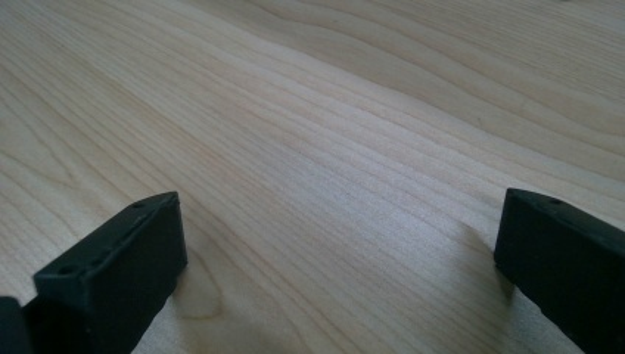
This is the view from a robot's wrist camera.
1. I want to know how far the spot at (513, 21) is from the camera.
I'd say 144mm.
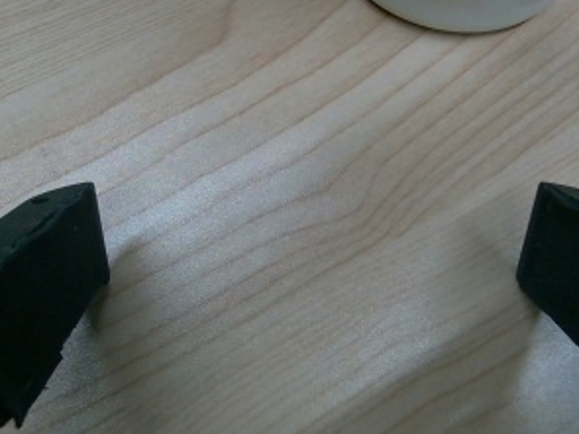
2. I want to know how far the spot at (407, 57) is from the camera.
I'd say 122mm.
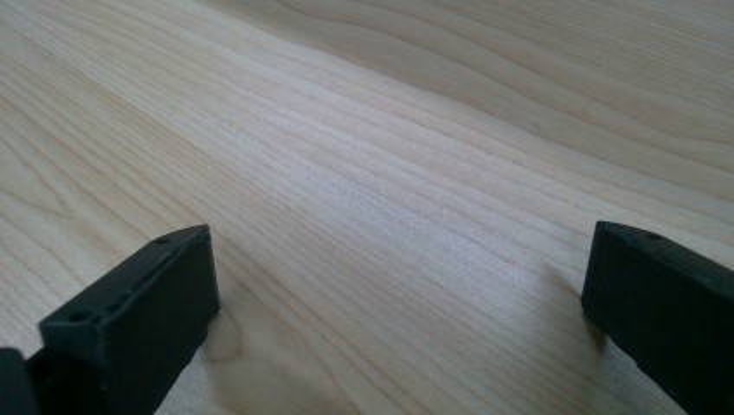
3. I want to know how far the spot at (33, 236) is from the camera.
I'd say 104mm.
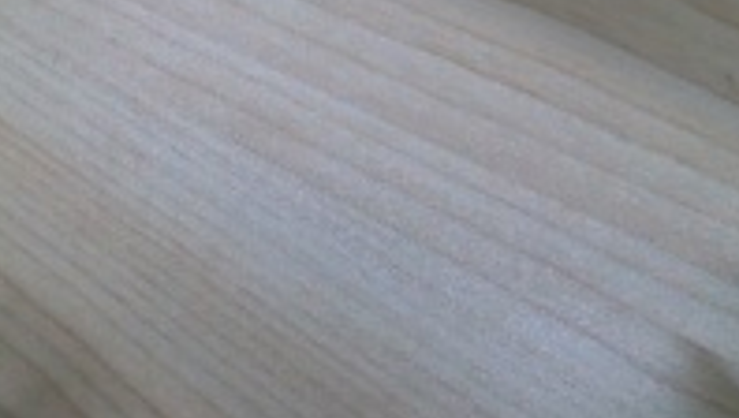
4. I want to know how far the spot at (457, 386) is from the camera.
I'd say 99mm.
